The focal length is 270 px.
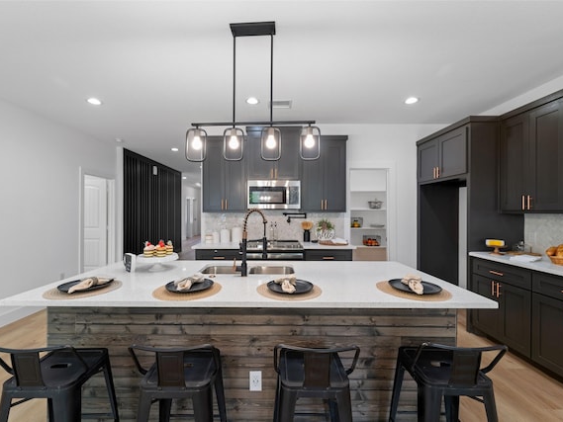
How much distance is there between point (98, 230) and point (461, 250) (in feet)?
20.4

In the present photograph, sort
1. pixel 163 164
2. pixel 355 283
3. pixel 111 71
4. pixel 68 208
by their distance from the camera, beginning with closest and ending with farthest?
pixel 355 283, pixel 111 71, pixel 68 208, pixel 163 164

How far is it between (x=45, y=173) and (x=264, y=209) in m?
3.09

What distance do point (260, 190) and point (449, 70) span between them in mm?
2549

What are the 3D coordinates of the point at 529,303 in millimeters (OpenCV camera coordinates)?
(2172, 815, 2473)

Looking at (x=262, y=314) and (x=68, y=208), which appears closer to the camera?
(x=262, y=314)

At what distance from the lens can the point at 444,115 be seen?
3813 mm

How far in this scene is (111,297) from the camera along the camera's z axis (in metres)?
1.47

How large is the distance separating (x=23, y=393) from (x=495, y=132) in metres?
4.31

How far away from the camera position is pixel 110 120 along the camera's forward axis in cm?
382

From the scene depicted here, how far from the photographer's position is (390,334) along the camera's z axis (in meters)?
1.69

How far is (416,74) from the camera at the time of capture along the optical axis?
104 inches

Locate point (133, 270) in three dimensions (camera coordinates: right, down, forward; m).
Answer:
(-1.15, 0.46, 2.08)

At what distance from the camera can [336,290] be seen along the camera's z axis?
1.65 metres

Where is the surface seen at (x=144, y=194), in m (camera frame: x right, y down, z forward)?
(-3.25, -0.40, 6.40)

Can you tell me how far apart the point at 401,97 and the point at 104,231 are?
5.39 m

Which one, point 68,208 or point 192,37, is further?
point 68,208

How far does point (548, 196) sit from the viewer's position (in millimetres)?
2618

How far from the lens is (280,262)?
98.8 inches

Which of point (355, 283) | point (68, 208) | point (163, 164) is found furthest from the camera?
point (163, 164)

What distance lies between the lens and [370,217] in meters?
5.18

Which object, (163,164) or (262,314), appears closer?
(262,314)

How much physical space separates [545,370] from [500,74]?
8.82 ft
